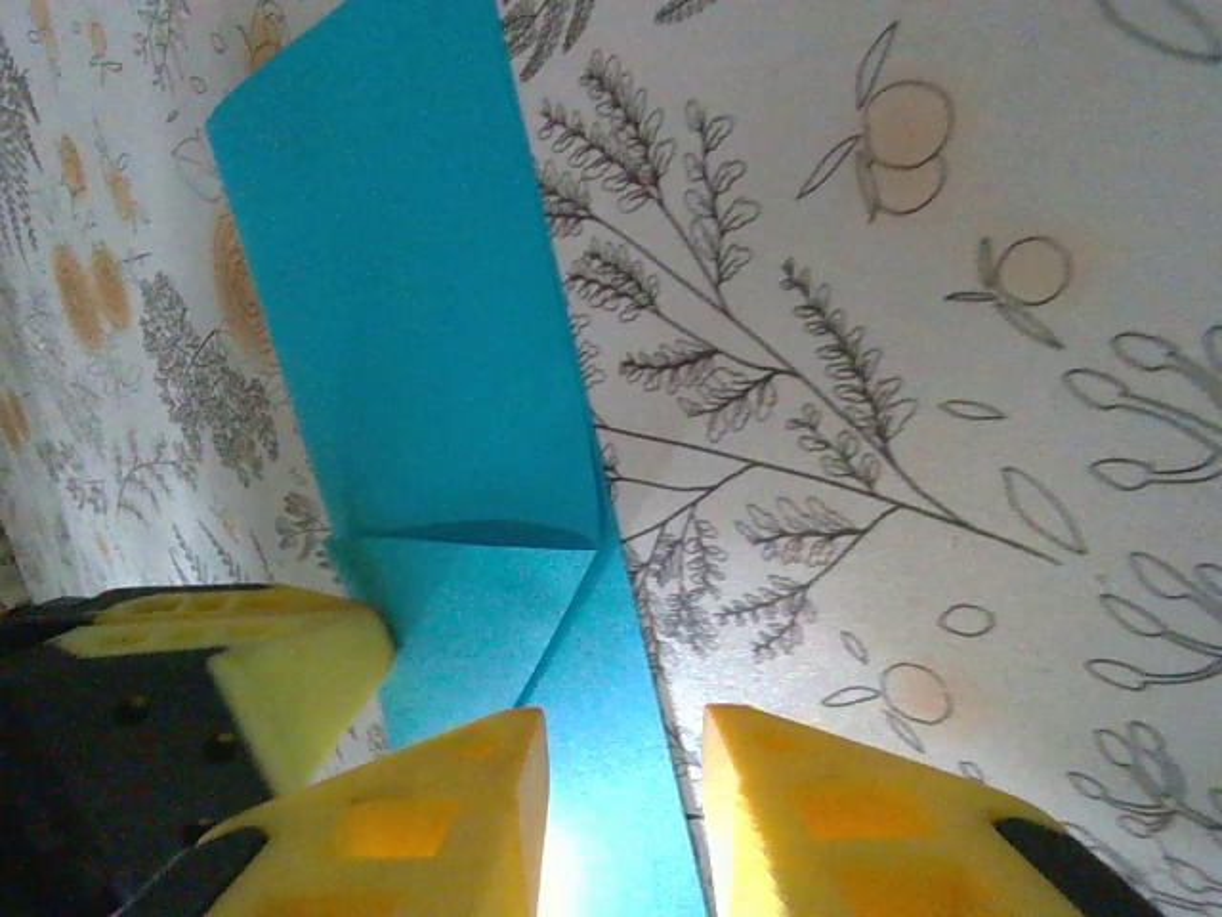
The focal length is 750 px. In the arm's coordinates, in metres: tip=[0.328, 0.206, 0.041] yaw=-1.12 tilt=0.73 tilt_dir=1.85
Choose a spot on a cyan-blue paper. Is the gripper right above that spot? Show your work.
Cyan-blue paper: at (375, 153)
Spot straight below the gripper: (748, 643)
Error right in the picture ≈ -0.081 m
Error up in the picture ≈ 0.074 m
Picture right, in the arm's axes = (cos(yaw), sin(yaw)) = (cos(-1.12), sin(-1.12)) = (0.436, -0.900)
Picture up, in the arm's axes = (-sin(yaw), cos(yaw)) = (0.900, 0.436)
Move = error right * picture right + error up * picture up = -0.081 * (0.436, -0.900) + 0.074 * (0.900, 0.436) = (0.031, 0.105) m
Target = tip + move = (0.328, 0.206) + (0.031, 0.105) = (0.359, 0.311) m
Length of the move = sqrt(0.031^2 + 0.105^2) = 0.109 m
Lined up (within 0.02 m)? 0.109 >= 0.02, so no
